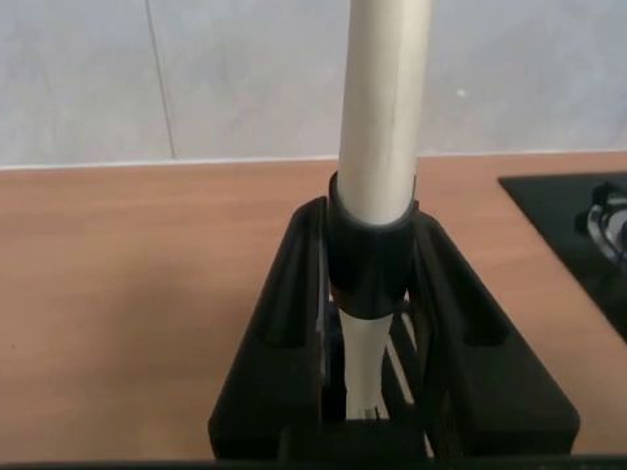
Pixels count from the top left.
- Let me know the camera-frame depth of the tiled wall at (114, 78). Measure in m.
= 0.558
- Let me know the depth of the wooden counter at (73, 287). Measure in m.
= 0.447
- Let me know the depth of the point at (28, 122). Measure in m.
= 0.578
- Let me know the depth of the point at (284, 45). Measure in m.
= 0.564
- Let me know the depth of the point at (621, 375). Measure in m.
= 0.440
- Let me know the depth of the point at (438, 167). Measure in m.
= 0.703
